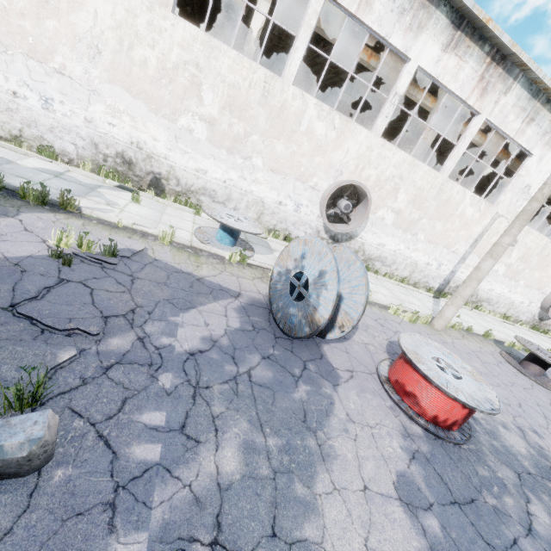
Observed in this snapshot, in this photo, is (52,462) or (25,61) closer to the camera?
(52,462)

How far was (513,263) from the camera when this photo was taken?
16.2m

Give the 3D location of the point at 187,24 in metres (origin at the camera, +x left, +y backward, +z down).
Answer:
(2.67, -8.33, -7.59)

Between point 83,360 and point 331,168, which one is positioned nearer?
point 83,360

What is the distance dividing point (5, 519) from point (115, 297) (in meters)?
3.05

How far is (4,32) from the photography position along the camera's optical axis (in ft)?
25.0

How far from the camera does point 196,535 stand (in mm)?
2447

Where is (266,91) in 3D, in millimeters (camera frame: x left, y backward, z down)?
(314, -9578, -6390)

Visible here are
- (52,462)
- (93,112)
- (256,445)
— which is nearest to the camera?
(52,462)

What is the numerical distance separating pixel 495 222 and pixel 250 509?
685 inches

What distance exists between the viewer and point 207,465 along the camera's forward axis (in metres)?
2.98

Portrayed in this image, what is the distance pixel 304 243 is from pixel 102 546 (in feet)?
15.9

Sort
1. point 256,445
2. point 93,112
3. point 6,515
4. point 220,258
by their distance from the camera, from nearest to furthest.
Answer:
point 6,515 → point 256,445 → point 220,258 → point 93,112

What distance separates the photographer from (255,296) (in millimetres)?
6746

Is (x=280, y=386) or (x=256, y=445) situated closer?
(x=256, y=445)

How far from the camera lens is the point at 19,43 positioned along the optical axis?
779 centimetres

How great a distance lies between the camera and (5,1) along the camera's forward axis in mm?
7363

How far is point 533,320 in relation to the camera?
19.4 meters

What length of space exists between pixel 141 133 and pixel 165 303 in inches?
289

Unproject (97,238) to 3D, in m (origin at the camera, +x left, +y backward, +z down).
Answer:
(3.91, -6.06, -0.82)

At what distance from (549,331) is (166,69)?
2872cm

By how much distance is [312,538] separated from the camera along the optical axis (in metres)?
2.79

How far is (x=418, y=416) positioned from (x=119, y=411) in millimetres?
5102
